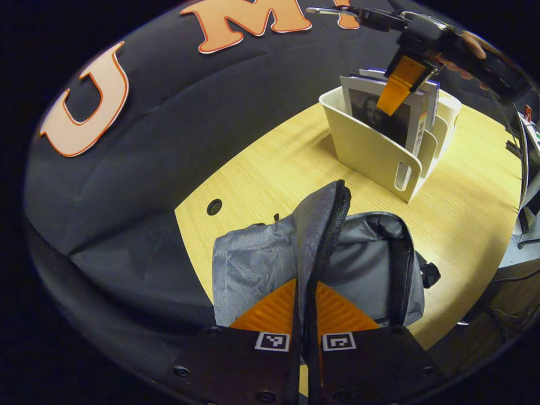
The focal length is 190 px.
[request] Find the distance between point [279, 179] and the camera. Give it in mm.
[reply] 488 millimeters
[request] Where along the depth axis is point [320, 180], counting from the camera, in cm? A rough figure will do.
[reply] 43 centimeters
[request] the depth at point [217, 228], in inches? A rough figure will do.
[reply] 19 inches
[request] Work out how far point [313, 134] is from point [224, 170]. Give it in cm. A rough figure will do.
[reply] 32 centimeters
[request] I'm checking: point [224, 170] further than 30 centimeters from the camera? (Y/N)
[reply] Y
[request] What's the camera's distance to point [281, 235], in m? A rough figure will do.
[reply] 0.35 meters
